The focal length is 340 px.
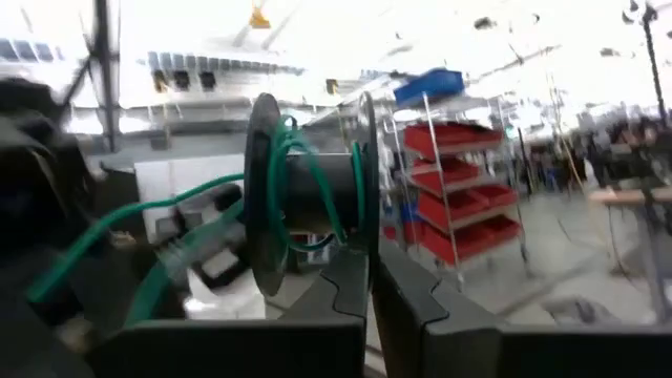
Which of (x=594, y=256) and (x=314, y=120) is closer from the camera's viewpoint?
(x=594, y=256)

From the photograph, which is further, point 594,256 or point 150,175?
point 150,175

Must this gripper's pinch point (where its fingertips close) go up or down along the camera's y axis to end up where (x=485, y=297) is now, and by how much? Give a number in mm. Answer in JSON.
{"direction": "down", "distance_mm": 845}

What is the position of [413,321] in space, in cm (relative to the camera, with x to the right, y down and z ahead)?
(1.4, 2.5, 6.4)

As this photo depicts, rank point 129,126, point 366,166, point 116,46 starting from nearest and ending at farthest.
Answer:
point 366,166 → point 116,46 → point 129,126

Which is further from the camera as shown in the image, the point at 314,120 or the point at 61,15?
the point at 314,120

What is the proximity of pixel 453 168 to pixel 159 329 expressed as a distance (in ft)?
10.90

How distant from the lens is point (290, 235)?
0.13 m

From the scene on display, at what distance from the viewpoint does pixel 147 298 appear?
13.3 centimetres

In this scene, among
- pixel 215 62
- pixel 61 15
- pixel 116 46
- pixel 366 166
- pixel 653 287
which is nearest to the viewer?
pixel 366 166

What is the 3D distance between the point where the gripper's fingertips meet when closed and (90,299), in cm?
10.5

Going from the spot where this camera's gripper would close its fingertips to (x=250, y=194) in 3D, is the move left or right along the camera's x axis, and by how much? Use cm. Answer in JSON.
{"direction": "left", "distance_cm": 3.9}

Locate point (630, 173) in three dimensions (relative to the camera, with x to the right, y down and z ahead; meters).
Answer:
(1.789, -0.103, 2.051)

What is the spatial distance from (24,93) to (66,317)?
0.12 m

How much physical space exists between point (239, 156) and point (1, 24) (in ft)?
8.73

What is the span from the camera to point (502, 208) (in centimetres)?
338.7

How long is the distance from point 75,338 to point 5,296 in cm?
3.0

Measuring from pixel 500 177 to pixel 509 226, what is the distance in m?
0.50

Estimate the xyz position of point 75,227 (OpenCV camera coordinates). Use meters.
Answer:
(-0.113, 0.016, 0.144)

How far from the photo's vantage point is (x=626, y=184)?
1952 mm

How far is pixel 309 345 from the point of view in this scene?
0.04m

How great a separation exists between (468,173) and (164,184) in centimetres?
344.7

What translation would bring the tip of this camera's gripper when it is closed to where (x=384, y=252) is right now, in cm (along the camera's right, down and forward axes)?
(0.2, -0.2, -2.0)

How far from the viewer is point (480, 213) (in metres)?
3.17

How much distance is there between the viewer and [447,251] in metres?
3.03

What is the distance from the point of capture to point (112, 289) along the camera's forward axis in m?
0.13

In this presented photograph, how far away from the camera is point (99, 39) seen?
7.298 feet
